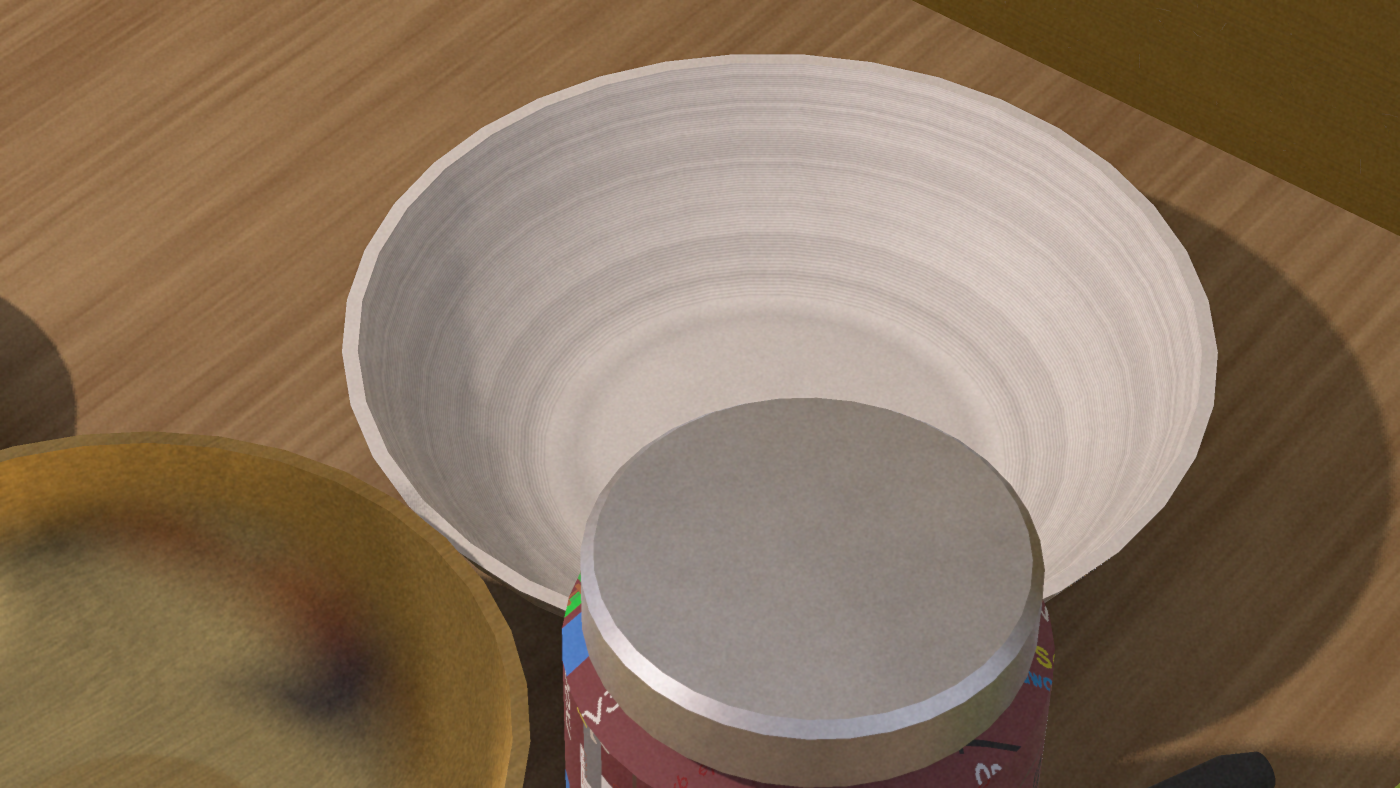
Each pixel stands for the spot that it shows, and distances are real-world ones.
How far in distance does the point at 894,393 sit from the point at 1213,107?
162 mm

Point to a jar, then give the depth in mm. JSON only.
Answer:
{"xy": [807, 610], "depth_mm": 495}

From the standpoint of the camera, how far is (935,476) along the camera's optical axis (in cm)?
51.5

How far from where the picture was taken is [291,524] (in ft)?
1.996

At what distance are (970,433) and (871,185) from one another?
0.207 feet

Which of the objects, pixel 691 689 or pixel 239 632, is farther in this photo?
pixel 239 632

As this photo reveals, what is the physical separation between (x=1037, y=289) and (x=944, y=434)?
16.3 cm

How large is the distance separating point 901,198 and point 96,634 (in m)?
0.195

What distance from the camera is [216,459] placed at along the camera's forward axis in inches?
23.90

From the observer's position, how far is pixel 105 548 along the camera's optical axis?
61.4 cm

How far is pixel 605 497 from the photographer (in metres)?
0.511

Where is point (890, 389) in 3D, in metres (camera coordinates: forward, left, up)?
(0.676, -0.039, 0.001)

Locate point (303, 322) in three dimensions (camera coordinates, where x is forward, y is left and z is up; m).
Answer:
(0.694, 0.083, 0.015)

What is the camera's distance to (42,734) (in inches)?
23.91

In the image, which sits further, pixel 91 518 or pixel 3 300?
pixel 3 300

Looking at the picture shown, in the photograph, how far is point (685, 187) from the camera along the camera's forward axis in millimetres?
698

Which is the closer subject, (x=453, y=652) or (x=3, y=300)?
(x=453, y=652)

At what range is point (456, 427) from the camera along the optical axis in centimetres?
65.0
